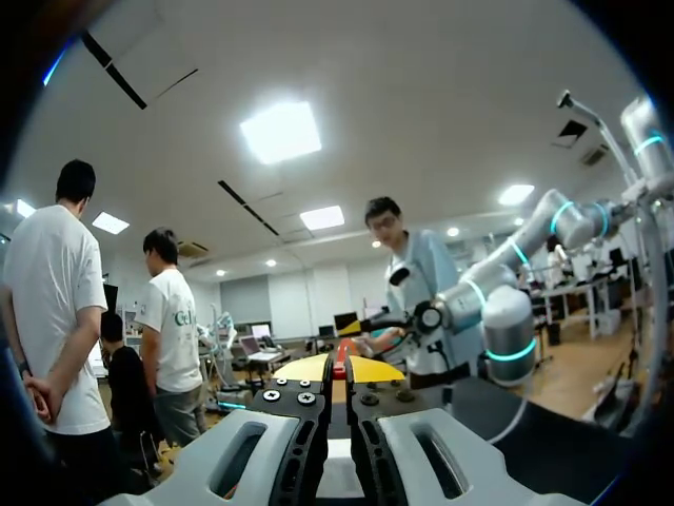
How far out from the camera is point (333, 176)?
96.12 inches

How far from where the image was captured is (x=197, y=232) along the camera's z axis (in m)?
2.921

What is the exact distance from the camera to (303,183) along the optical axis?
8.128 ft

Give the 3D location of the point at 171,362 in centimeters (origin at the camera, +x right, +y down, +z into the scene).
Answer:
(-79.5, 47.5, 73.3)

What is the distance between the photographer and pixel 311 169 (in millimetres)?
2245

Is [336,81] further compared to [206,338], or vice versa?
[206,338]

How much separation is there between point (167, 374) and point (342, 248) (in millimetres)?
3997

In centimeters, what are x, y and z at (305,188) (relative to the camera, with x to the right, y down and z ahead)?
(-42.8, -86.3, 256.2)

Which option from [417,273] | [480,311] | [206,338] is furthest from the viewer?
[206,338]

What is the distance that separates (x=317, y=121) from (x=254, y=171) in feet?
2.845

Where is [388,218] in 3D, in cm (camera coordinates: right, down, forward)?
(18.9, -16.9, 88.6)

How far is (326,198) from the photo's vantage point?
2.878 metres

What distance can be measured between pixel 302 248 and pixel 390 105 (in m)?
3.093

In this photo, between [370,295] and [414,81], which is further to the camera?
[370,295]

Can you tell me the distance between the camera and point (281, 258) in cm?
453.0

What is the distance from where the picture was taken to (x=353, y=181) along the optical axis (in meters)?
2.597

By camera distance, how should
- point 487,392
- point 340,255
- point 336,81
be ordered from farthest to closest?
1. point 340,255
2. point 336,81
3. point 487,392

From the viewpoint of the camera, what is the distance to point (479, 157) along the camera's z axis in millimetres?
2266

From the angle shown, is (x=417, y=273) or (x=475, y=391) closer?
(x=475, y=391)

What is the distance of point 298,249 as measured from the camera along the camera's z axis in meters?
4.215

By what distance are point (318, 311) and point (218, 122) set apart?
14.485 feet

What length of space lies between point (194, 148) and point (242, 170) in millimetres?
597

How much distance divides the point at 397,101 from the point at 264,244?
322.4 centimetres
